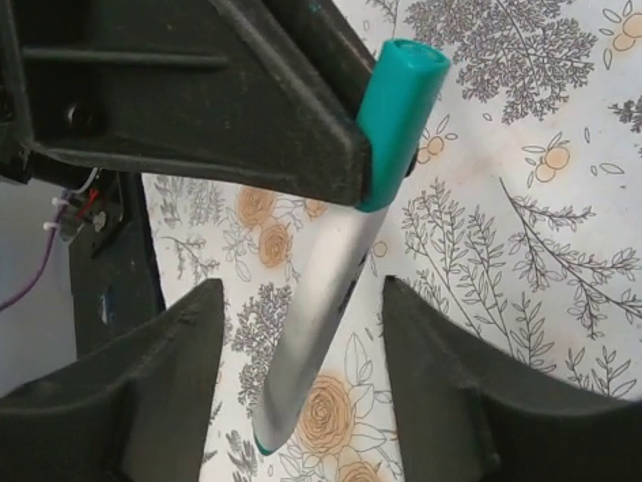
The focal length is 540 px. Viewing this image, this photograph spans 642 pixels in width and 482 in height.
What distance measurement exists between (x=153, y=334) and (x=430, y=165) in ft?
0.633

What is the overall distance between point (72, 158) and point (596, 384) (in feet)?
0.606

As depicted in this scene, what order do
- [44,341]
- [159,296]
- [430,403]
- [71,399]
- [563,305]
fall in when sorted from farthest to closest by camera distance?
[44,341], [159,296], [563,305], [430,403], [71,399]

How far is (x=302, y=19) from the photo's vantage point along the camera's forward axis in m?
0.108

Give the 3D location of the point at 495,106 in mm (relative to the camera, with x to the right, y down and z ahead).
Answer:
(81, -62, 247)

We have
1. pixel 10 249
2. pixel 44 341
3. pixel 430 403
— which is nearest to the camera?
pixel 430 403

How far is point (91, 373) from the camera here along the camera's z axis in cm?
8.1

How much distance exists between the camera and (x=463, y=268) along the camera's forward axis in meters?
0.239

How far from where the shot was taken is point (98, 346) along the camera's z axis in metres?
0.453

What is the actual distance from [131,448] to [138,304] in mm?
378

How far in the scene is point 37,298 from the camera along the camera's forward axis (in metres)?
0.582

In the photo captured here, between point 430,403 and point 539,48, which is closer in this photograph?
point 430,403

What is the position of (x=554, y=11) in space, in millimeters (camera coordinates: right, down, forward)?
(105, -103, 238)

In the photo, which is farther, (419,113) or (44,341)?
(44,341)

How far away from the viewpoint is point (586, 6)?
22.7 centimetres

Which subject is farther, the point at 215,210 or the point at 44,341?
the point at 44,341

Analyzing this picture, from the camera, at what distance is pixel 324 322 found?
0.121m

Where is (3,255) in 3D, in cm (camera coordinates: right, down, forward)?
(-42.8, 1.9, 70.6)

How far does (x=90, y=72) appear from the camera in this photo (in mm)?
122

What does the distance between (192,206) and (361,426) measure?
22.1 cm

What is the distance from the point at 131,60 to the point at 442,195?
0.579ft

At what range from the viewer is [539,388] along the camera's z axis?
74mm

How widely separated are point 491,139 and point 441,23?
3.11 inches
